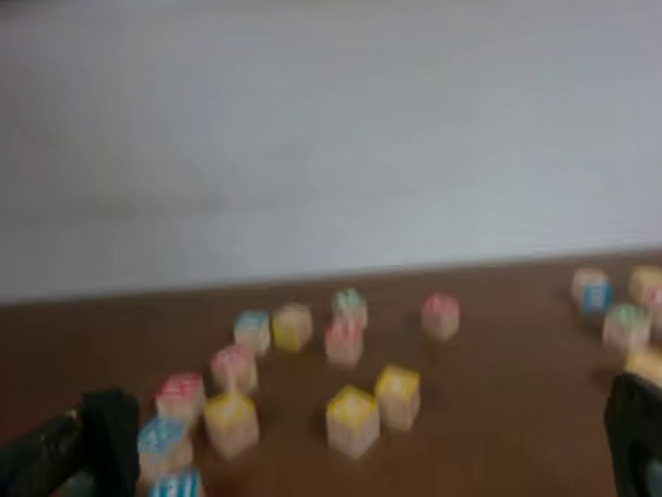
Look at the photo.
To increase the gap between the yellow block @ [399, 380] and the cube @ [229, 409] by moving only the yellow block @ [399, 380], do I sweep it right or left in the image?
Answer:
right
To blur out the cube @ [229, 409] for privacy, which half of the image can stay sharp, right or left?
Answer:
right
